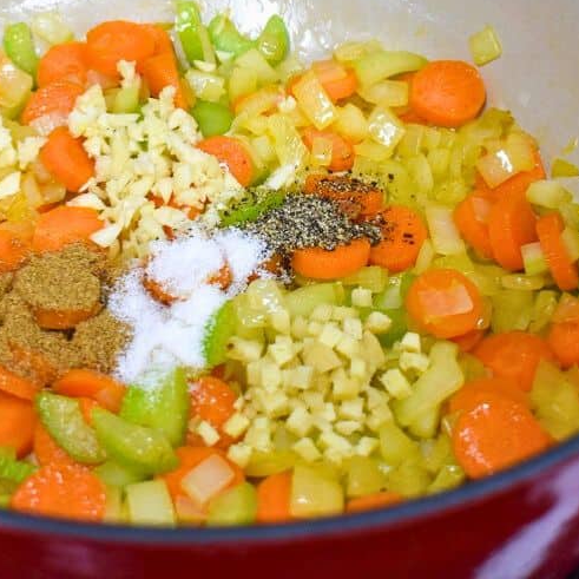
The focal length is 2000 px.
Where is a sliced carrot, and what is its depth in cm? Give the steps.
Location: (495, 434)
Opposite edges: (451, 434), (547, 434)
Size in pixels = 547 − 451 = 96 px
Actual size ≈ 2.2 cm
Distance = focal length × actual size ÷ size in pixels = 2000 × 2.2 ÷ 96 = 45.8 cm
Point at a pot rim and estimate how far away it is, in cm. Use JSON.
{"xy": [129, 531], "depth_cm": 36.7}
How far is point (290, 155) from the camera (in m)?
0.543
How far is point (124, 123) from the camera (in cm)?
54.2
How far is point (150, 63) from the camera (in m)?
0.562
